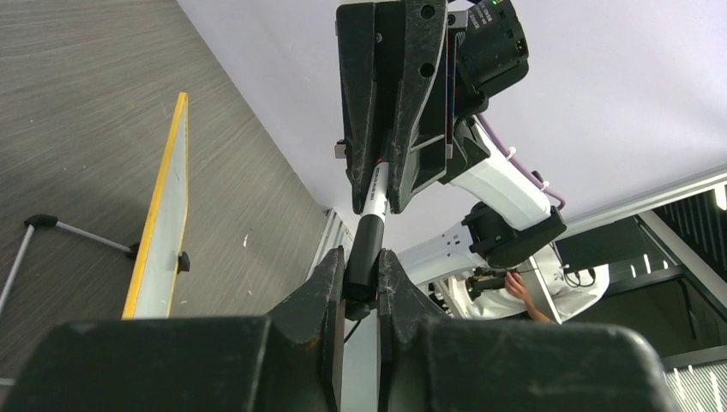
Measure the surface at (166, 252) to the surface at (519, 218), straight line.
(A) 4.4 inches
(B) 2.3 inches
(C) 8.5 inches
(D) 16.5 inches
D
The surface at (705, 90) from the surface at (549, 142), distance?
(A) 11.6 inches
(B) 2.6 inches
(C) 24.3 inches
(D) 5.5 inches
A
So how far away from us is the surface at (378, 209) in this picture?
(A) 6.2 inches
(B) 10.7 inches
A
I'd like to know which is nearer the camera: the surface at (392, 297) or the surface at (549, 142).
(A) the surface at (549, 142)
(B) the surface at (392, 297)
B
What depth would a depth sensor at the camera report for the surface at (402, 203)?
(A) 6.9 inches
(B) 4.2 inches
A
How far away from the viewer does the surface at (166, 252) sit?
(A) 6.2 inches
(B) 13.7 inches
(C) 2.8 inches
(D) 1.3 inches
B
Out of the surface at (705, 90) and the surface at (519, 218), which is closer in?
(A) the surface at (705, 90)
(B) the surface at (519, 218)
B
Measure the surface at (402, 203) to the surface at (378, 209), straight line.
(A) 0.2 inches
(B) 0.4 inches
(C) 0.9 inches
C
